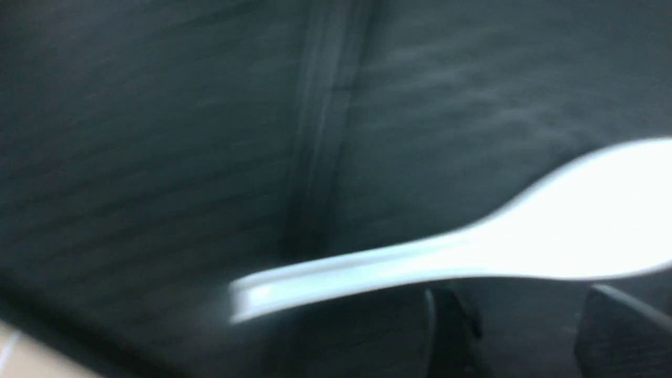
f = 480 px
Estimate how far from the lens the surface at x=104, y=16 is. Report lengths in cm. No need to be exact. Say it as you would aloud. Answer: Eighteen centimetres.
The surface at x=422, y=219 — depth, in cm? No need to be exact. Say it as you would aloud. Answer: Eighteen centimetres.
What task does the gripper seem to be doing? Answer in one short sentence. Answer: It seems to be reaching to pick up or put down a white utensil.
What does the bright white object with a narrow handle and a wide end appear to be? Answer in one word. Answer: Spoon
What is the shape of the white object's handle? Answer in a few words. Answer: Long, narrow and gently curved
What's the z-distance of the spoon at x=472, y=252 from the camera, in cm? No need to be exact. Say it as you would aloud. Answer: Sixteen centimetres.
